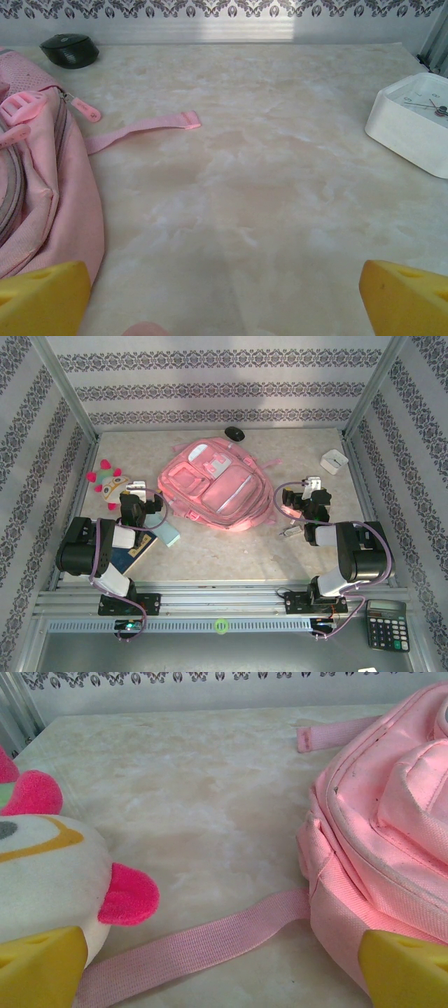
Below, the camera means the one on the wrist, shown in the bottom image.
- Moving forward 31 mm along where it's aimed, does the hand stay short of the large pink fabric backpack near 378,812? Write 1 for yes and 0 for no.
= 1
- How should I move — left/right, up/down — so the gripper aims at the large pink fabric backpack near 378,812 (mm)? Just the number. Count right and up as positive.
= (80, 24)
